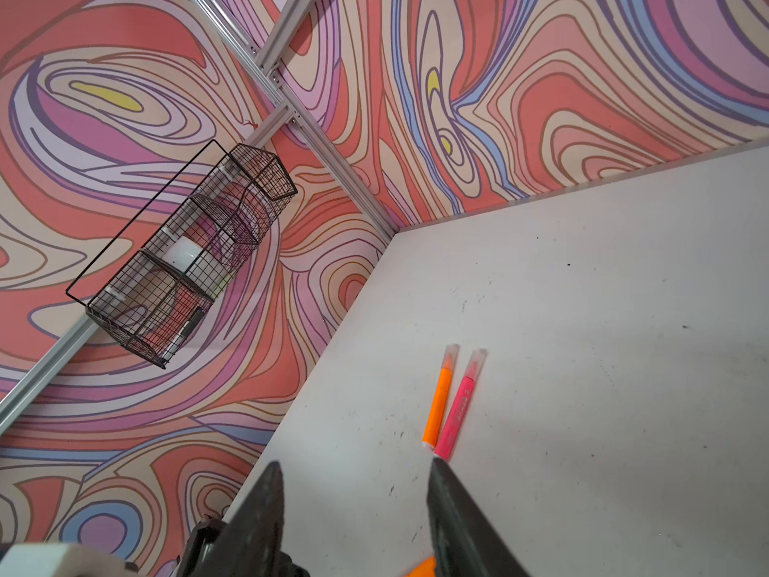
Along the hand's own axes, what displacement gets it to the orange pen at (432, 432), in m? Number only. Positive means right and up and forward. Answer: (+0.094, -0.232, +0.222)
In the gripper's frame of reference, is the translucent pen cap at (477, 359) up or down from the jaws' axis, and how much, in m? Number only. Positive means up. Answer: -0.173
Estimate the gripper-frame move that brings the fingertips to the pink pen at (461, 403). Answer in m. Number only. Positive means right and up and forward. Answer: (+0.128, -0.201, +0.233)
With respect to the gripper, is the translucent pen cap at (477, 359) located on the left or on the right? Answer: right
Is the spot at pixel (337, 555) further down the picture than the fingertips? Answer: yes
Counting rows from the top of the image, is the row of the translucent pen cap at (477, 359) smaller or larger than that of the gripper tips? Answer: smaller
